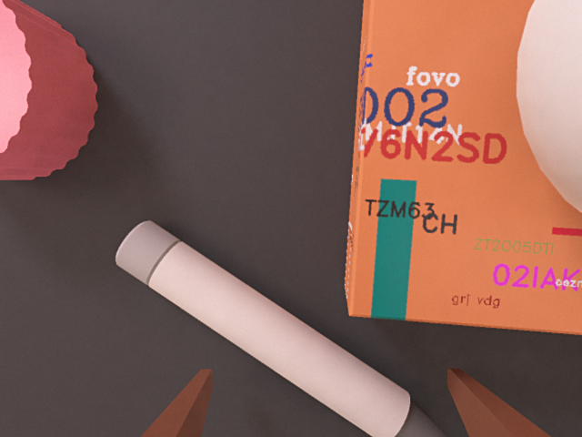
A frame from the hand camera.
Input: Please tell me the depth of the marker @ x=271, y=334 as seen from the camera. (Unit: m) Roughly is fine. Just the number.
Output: 0.12
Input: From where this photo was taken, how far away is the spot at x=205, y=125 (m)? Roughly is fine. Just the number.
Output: 0.13
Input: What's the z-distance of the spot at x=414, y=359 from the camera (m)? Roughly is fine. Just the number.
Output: 0.13
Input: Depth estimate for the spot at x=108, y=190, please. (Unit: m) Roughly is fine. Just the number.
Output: 0.14
